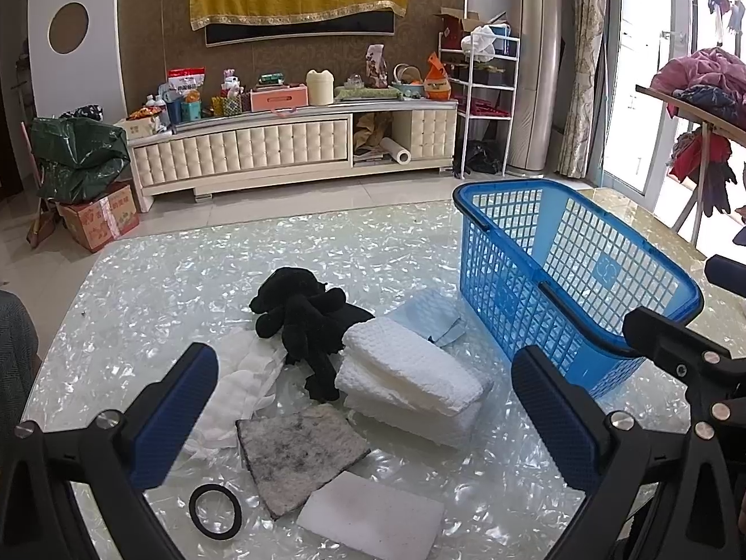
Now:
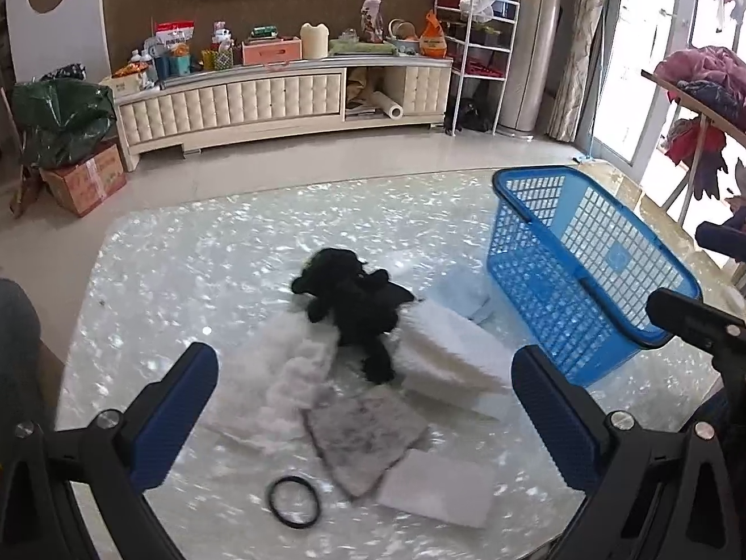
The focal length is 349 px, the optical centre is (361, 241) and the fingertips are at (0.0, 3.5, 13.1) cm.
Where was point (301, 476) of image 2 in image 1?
[227, 487]
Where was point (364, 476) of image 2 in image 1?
[289, 495]
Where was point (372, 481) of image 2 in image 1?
[298, 501]
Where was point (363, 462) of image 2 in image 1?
[291, 480]
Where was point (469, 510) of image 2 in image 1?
[409, 547]
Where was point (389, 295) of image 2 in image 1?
[346, 315]
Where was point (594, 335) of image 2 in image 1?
[564, 350]
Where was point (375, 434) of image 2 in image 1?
[309, 452]
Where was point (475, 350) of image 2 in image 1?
[422, 368]
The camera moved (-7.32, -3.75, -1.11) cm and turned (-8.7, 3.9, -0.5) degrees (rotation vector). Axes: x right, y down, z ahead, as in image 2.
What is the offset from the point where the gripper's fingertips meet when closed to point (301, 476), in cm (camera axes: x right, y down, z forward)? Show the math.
Same point in image 1: (227, 487)
Lens distortion: too large to triangulate
Depth: about 24.5 cm
Right of the camera: about -5.1 cm
Down from the camera: about 20.0 cm
Offset = (right, down, depth) - fingertips = (-5.1, 20.0, 24.5) - (0.0, 3.5, 13.1) = (-5.1, 16.5, 11.4) cm
Is that point where the fingertips would close? no
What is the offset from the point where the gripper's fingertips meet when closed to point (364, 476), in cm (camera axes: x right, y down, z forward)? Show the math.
Same point in image 1: (289, 495)
Lens distortion: too large to triangulate
Depth: about 24.2 cm
Right of the camera: about 0.2 cm
Down from the camera: about 19.6 cm
Offset = (right, down, depth) - fingertips = (0.2, 19.6, 24.2) - (0.0, 3.5, 13.1) = (0.2, 16.1, 11.1) cm
Is that point where the fingertips would close? no
